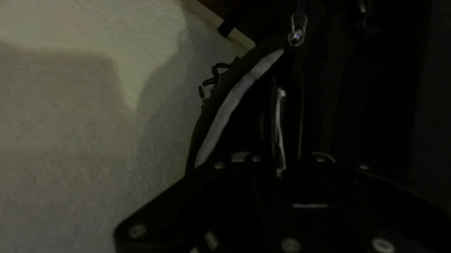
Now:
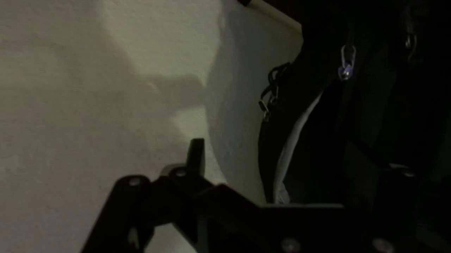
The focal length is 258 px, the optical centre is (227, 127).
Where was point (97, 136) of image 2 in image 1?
[13, 104]
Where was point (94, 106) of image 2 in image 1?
[22, 74]
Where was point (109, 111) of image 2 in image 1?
[41, 83]
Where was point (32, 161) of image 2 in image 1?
out of view
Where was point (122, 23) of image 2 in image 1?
[87, 12]
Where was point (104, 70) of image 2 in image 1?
[50, 45]
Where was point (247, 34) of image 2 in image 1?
[225, 57]
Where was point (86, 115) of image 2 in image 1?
[6, 79]
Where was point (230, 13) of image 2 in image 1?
[209, 36]
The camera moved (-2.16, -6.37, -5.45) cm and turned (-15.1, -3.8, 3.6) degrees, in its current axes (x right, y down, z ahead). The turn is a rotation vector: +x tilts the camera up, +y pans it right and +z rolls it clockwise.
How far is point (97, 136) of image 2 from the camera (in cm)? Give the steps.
Same point in image 1: (13, 104)
Lens distortion: small
With the camera's turn undone = (13, 104) rotated by (15.1, 3.8, -3.6) degrees = (27, 49)
Disparity in y = 49 - 136 = -87 px
Pixels from centre = 49 - 127 = -78 px
Depth = (focal length * move down - pixels from centre * move ahead) / disparity = (258 * (-6.37) - (-78) * (-5.45)) / (-87) = (-1643.46 - 425.1) / (-87) = -2068.56 / (-87) = 23.8 cm
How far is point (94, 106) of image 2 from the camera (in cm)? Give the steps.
Same point in image 1: (22, 74)
Lens distortion: small
With the camera's turn undone = (22, 74) rotated by (15.1, 3.8, -3.6) degrees = (28, 16)
Disparity in y = 16 - 106 = -90 px
Pixels from centre = 16 - 127 = -111 px
Depth = (focal length * move down - pixels from centre * move ahead) / disparity = (258 * (-6.37) - (-111) * (-5.45)) / (-90) = (-1643.46 - 604.95) / (-90) = -2248.41 / (-90) = 25.0 cm
